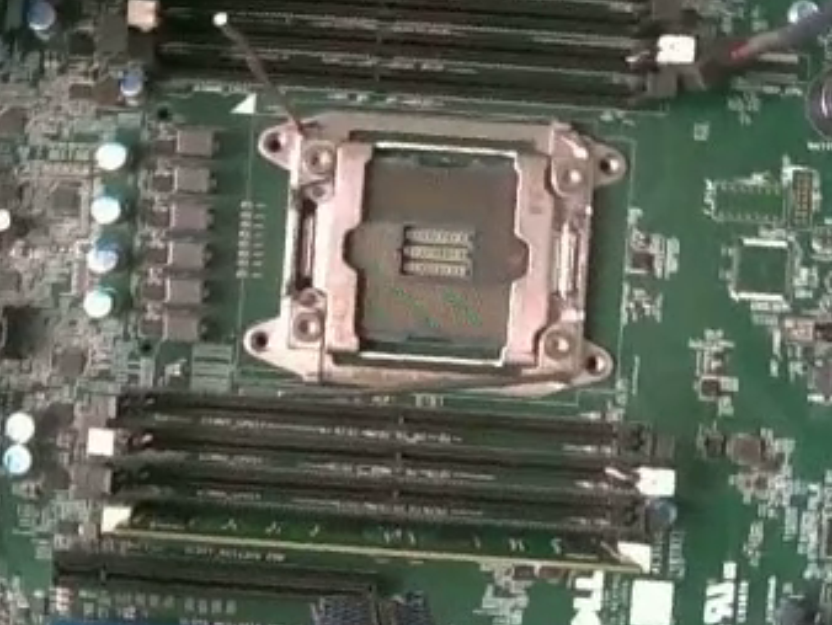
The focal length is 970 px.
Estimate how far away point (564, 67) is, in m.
0.272
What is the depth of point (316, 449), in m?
0.271
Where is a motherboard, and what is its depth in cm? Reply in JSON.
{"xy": [370, 262], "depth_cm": 27.2}
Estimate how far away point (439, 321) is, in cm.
27.2
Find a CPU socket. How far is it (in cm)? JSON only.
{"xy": [436, 227], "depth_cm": 27.2}
